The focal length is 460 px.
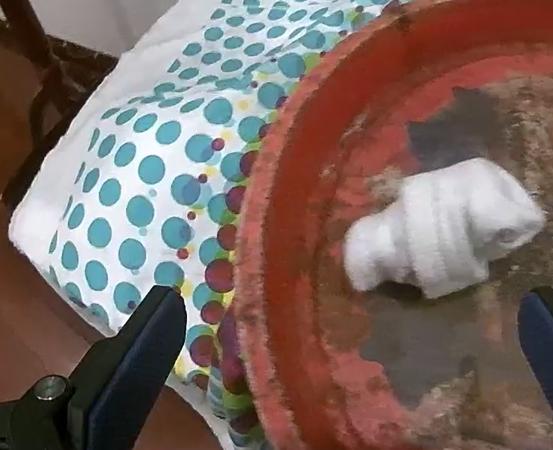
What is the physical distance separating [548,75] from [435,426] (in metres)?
0.202

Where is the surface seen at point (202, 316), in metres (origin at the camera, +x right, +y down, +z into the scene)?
(-0.057, 0.069, 0.340)

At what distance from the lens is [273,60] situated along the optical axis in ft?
1.250

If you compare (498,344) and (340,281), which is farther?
(340,281)

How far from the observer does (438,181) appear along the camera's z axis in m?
0.147

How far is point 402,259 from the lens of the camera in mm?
153

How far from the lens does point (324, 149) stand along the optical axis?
20.6 cm

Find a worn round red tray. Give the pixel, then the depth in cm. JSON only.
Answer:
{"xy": [504, 10], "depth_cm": 21.8}

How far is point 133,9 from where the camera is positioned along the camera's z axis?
888mm

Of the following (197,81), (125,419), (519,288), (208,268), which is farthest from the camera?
(197,81)

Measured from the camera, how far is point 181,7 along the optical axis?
0.552m

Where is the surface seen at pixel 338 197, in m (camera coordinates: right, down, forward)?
(0.027, -0.012, 0.202)

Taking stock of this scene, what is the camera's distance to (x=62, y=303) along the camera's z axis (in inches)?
35.10

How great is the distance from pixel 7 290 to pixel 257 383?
1.021 metres

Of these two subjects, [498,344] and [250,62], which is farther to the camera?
[250,62]

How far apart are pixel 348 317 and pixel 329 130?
0.085 meters

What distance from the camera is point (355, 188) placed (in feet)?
0.667

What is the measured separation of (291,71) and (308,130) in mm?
207
